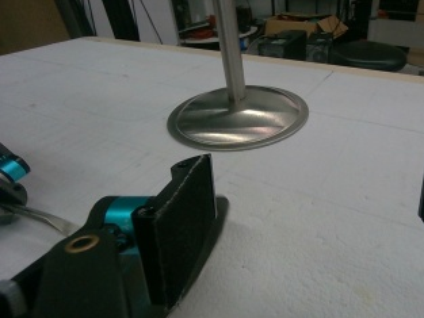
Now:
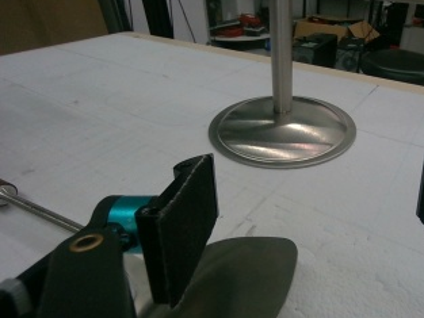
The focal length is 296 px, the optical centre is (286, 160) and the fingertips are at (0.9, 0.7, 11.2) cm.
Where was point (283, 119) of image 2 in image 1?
[238, 106]
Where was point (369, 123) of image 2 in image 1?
[321, 105]
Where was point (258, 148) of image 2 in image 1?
[213, 134]
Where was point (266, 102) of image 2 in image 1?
[222, 92]
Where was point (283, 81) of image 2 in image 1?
[235, 71]
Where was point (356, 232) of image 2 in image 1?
[302, 198]
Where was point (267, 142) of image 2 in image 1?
[222, 128]
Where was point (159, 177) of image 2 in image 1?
[118, 167]
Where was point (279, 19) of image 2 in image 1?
[224, 14]
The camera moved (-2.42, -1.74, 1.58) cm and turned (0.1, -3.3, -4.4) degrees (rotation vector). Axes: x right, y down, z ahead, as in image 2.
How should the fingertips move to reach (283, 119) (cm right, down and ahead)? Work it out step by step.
Same point in image 1: (238, 106)
Lens distortion: small
Without the rotation = (238, 106) rotated by (-0.1, 3.3, 4.4) degrees = (260, 104)
Disparity in x = 260 − 283 = -23 px
Pixels from centre = 260 − 286 = -26 px
Depth = (focal length × move right − pixels from centre × move ahead) ÷ disparity = (296 × (-2.42) − (-26) × 1.58) ÷ (-23) = (-716.32 − (-41.08)) ÷ (-23) = -675.24 ÷ (-23) = 29.4 cm
Right of the camera = (x − centre x) × depth ÷ focal length = (283 − 286) × 29.4 ÷ 296 = -0.3 cm
Down from the camera = (y − centre y) × depth ÷ focal length = (119 − 160) × 29.4 ÷ 296 = -4.1 cm
Offset = (right, down, depth) − fingertips = (-0.3, -4.1, 29.4) − (0.9, 0.7, 11.2) = (-1.2, -4.8, 18.2) cm
Is that point where the fingertips would close? no
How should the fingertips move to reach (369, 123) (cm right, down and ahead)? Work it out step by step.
Same point in image 1: (321, 105)
Lens distortion: small
Without the rotation = (321, 105) rotated by (-0.1, 3.3, 4.4) degrees = (343, 109)
Disparity in x = 343 − 369 = -26 px
Pixels from centre = 343 − 286 = 57 px
Depth = (focal length × move right − pixels from centre × move ahead) ÷ disparity = (296 × (-2.42) − 57 × 1.58) ÷ (-26) = (-716.32 − 90.06) ÷ (-26) = -806.38 ÷ (-26) = 31.0 cm
Right of the camera = (x − centre x) × depth ÷ focal length = (369 − 286) × 31.0 ÷ 296 = 8.7 cm
Down from the camera = (y − centre y) × depth ÷ focal length = (123 − 160) × 31.0 ÷ 296 = -3.9 cm
Offset = (right, down, depth) − fingertips = (8.7, -3.9, 31.0) − (0.9, 0.7, 11.2) = (7.8, -4.6, 19.8) cm
Is that point where the fingertips would close? no
